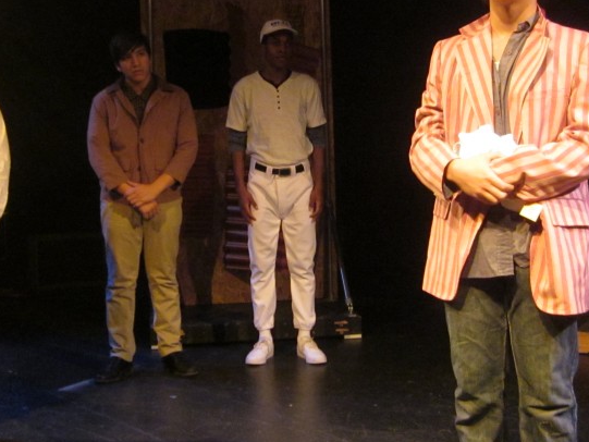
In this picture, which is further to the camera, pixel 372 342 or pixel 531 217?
pixel 372 342

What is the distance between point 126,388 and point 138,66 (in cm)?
151

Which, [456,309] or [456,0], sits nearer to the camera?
[456,309]

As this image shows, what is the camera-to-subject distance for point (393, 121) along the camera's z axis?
642 centimetres

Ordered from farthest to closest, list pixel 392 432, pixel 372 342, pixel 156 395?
1. pixel 372 342
2. pixel 156 395
3. pixel 392 432

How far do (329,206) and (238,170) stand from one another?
3.28 feet

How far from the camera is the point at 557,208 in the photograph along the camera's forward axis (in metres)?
2.18

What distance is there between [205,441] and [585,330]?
7.64ft

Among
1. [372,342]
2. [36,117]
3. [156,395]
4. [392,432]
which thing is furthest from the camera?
[36,117]

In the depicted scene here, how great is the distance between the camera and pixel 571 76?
87.0 inches

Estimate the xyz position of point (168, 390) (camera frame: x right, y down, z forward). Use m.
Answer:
(-0.58, 0.77, 4.25)

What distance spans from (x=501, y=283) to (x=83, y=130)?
19.4 feet

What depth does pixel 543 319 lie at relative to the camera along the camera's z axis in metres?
2.24

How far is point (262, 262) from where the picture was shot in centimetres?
478

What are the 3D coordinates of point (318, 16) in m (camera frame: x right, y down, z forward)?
(0.15, -1.27, 5.63)

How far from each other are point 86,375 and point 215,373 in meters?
0.66

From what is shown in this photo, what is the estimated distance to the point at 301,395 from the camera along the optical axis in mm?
4111

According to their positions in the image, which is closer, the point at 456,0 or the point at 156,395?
the point at 156,395

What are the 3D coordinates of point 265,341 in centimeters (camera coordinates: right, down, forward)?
(-15, 63, 483)

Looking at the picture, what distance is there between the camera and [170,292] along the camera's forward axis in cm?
451

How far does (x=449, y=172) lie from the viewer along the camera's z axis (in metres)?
2.21

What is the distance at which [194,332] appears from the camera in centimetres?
520

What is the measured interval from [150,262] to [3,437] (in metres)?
1.13
